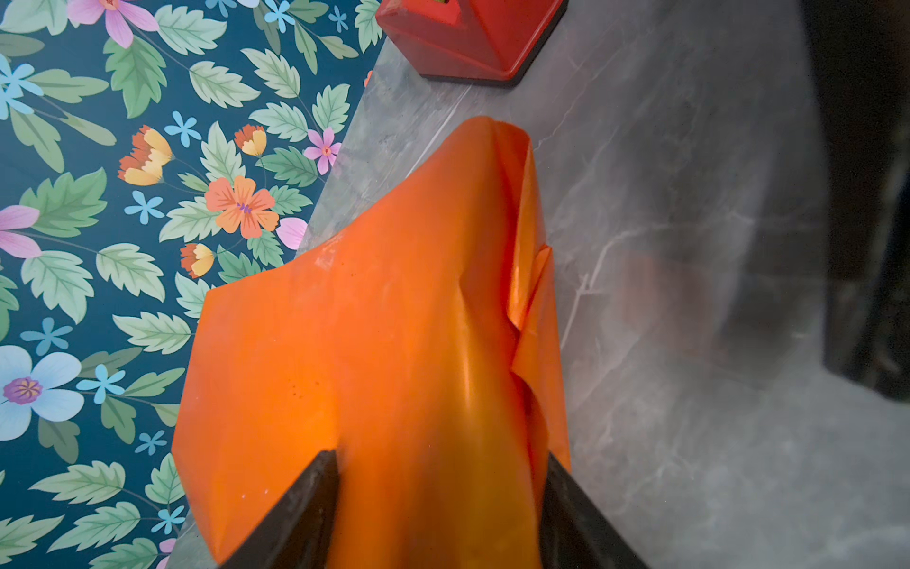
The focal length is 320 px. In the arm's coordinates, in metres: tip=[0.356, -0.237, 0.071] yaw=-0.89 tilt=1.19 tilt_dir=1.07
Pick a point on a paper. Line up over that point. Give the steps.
Paper: pixel (393, 319)
Where the gripper would land: (434, 473)
Gap right in the image ~ 0.006 m (as if seen from straight overhead; perspective puts the point's pixel left of the landing spot)
Gap up in the image ~ 0.036 m
Image right, in the arm's axes = (cos(yaw), sin(yaw)) = (cos(-0.89), sin(-0.89)) = (0.629, -0.777)
Image up, in the arm's axes = (-sin(yaw), cos(yaw)) = (0.777, 0.629)
Move = gap right * image right + gap up * image up = 0.006 * (0.629, -0.777) + 0.036 * (0.777, 0.629) = (0.032, 0.018) m
New position = tip + move = (0.356, -0.237) + (0.032, 0.018) = (0.388, -0.219) m
Length of the move = sqrt(0.032**2 + 0.018**2) = 0.037 m
Already lined up (within 0.02 m)? 0.037 >= 0.02, so no
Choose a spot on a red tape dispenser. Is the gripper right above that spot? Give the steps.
Red tape dispenser: pixel (467, 34)
Where the gripper would land: (434, 473)
Gap right in the image ~ 0.027 m
Gap up in the image ~ 0.238 m
Image right, in the arm's axes = (cos(yaw), sin(yaw)) = (cos(-0.89), sin(-0.89)) = (0.629, -0.777)
Image up, in the arm's axes = (-sin(yaw), cos(yaw)) = (0.777, 0.629)
Move = gap right * image right + gap up * image up = 0.027 * (0.629, -0.777) + 0.238 * (0.777, 0.629) = (0.202, 0.129) m
New position = tip + move = (0.356, -0.237) + (0.202, 0.129) = (0.558, -0.108) m
Length of the move = sqrt(0.202**2 + 0.129**2) = 0.240 m
Lined up (within 0.02 m)? 0.240 >= 0.02, so no
